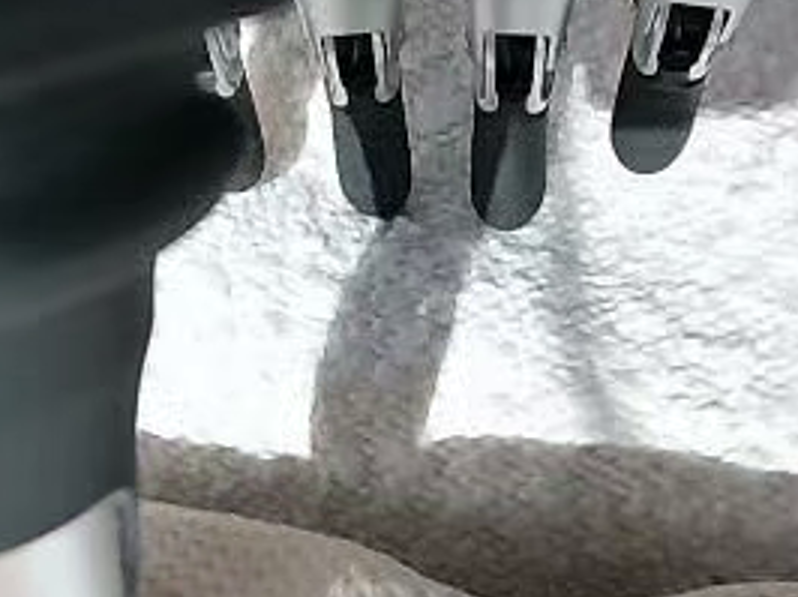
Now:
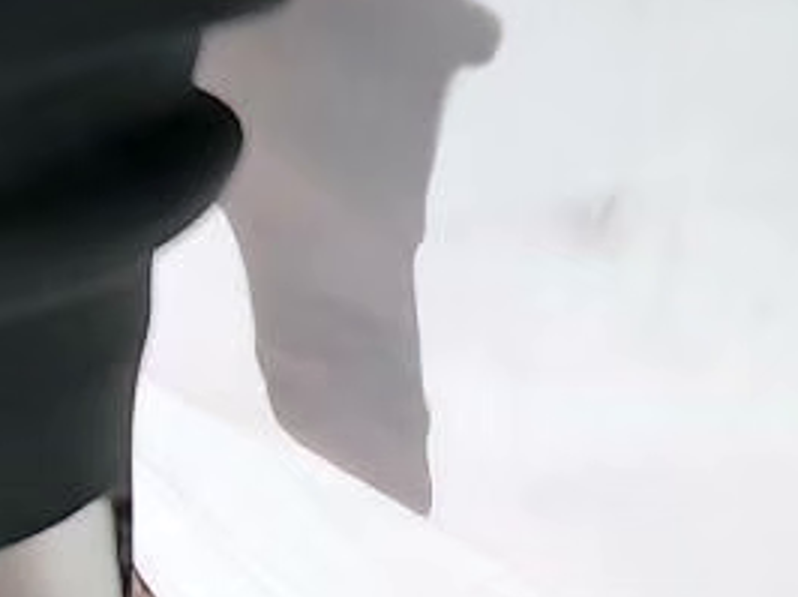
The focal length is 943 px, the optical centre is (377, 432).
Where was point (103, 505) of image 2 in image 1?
on the gripper
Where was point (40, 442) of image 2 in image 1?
on the gripper
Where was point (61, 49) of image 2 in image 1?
on the gripper
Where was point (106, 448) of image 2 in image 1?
on the gripper
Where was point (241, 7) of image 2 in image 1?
on the gripper
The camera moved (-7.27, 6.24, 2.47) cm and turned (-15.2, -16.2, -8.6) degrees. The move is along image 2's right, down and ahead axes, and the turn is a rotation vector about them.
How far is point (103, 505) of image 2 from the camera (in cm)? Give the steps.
Same point in image 1: it moves with the camera, so can't triangulate
Depth: about 11.0 cm
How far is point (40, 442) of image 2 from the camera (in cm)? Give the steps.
Same point in image 1: it moves with the camera, so can't triangulate
Depth: about 9.9 cm
